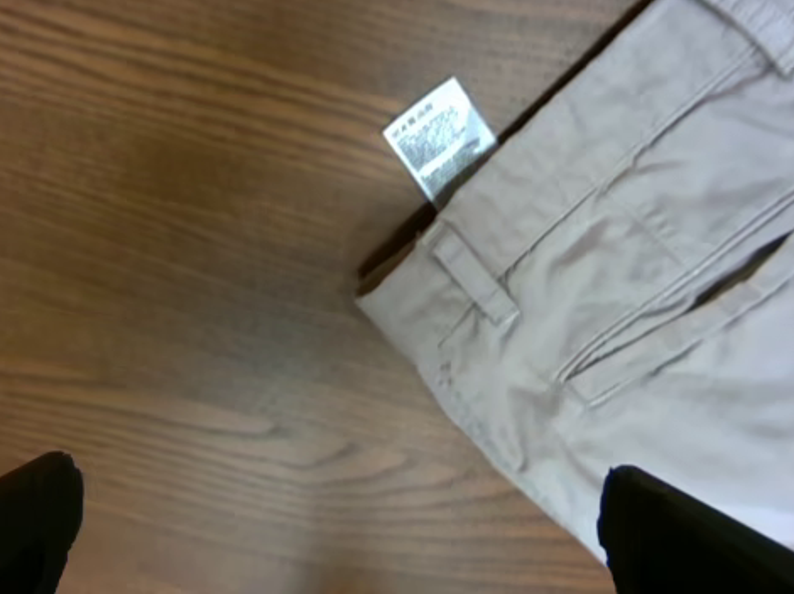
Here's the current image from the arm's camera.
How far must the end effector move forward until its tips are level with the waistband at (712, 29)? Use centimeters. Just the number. 16.6
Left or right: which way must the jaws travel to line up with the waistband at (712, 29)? right
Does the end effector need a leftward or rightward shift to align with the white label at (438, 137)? right
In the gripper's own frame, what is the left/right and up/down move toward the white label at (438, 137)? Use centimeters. 3.9 to the right, 2.9 up
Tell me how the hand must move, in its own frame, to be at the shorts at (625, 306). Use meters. 0.127 to the right, 0.042 down, 0.149 forward
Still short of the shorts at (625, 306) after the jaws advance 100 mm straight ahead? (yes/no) yes
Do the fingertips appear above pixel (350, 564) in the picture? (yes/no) yes
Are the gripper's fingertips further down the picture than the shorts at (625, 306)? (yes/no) yes
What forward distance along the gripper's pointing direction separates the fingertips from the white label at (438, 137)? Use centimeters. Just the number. 16.4
